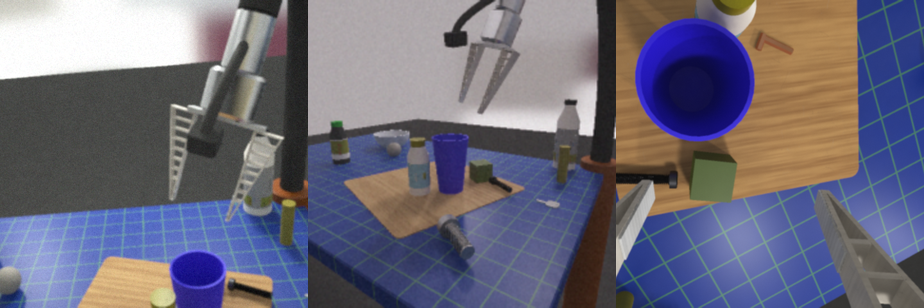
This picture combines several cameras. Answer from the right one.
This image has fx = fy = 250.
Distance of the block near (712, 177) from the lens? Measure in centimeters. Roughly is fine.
24 centimeters
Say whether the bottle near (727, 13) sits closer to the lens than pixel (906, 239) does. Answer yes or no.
Yes
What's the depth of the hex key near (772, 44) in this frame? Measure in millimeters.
264 millimeters
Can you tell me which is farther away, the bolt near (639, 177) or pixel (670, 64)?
The bolt near (639, 177)
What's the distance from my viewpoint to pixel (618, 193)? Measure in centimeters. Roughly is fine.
25 centimeters
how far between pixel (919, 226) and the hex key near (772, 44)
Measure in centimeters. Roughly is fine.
32 centimeters
